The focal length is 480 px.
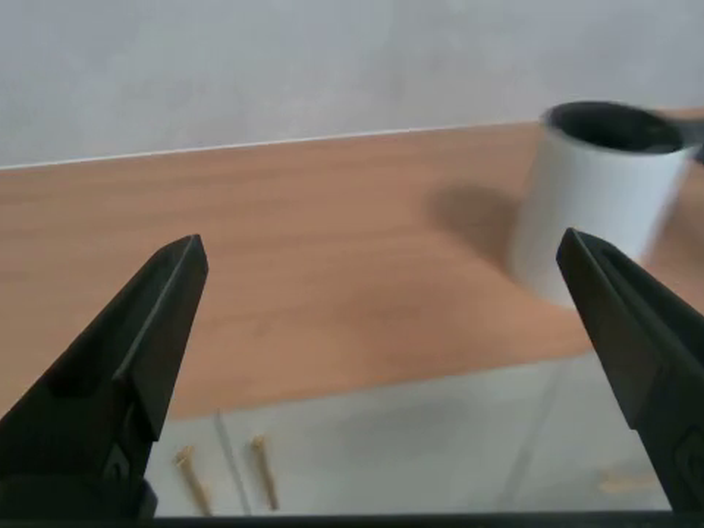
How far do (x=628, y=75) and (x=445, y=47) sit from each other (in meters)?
0.43

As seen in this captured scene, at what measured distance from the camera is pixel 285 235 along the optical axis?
27.09 inches

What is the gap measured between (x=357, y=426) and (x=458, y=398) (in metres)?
0.12

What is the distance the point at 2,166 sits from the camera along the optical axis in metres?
0.87

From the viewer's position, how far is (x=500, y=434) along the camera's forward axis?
2.134 feet

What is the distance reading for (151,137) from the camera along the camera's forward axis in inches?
35.39

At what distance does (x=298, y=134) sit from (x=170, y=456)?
650 millimetres

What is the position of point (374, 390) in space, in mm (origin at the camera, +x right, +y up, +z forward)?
(22, -130, 490)

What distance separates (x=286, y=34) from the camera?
0.83 metres

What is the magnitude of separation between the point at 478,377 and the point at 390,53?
0.63m

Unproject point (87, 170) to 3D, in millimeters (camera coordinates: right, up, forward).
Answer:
(-478, 168, 857)

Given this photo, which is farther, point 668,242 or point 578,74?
point 578,74

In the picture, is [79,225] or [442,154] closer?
[79,225]

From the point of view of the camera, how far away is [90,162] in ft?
2.90

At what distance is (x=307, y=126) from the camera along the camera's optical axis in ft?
3.11

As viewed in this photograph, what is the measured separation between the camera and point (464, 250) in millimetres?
658

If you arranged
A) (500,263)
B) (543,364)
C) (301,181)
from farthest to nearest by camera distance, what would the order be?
(301,181)
(500,263)
(543,364)

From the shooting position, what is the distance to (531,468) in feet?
2.48

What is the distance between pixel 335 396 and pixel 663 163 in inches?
15.27

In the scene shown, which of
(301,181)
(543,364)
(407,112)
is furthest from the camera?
(407,112)

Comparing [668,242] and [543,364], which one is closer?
[543,364]

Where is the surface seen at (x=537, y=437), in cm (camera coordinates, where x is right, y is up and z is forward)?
(26.5, -25.0, 68.5)

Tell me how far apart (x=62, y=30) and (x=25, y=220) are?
0.31m
